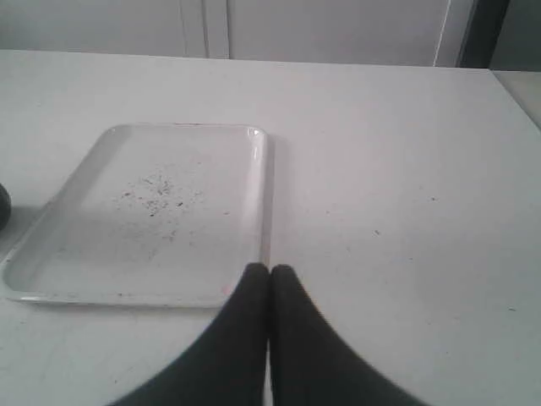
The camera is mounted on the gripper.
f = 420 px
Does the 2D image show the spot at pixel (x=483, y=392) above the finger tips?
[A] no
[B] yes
[A]
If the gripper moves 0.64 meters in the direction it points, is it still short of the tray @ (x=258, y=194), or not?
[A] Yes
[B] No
[B]
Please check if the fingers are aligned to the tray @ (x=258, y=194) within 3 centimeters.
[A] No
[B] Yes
[A]
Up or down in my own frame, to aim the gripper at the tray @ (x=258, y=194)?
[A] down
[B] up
[A]
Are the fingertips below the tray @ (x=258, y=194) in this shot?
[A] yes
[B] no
[A]
